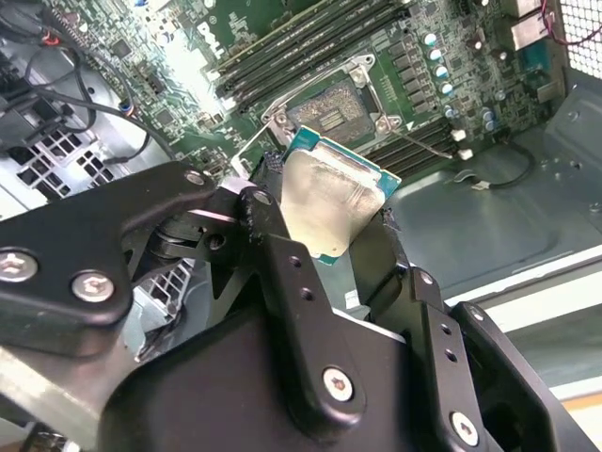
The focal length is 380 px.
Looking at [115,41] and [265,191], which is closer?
[265,191]

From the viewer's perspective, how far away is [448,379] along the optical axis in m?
0.076

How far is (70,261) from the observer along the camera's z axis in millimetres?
62

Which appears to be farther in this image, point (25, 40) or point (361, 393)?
point (25, 40)

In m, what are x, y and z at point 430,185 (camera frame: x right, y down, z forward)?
(0.120, -0.036, 0.340)

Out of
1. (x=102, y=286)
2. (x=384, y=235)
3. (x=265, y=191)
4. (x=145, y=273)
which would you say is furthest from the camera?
(x=384, y=235)

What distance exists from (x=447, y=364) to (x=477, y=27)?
27.7cm

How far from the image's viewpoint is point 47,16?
0.885ft

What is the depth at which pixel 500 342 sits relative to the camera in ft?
0.334

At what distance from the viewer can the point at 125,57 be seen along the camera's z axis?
0.288 m

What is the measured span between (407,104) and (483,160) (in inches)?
3.27

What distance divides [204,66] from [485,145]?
246mm

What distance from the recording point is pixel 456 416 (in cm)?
6.8

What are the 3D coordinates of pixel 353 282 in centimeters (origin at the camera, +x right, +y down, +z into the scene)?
(4.3, 4.6, 29.6)

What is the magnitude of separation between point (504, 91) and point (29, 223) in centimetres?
33.3

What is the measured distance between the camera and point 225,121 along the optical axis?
1.037 feet

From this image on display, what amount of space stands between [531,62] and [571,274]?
168 mm

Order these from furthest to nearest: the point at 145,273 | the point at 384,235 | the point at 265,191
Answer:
the point at 384,235 > the point at 265,191 > the point at 145,273

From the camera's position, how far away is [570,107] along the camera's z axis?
0.808ft

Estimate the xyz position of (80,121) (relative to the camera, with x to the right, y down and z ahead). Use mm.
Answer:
(-198, -93, 335)

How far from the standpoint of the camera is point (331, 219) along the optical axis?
5.97 inches

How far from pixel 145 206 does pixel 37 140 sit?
0.737ft

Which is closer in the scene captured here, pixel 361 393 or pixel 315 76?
pixel 361 393
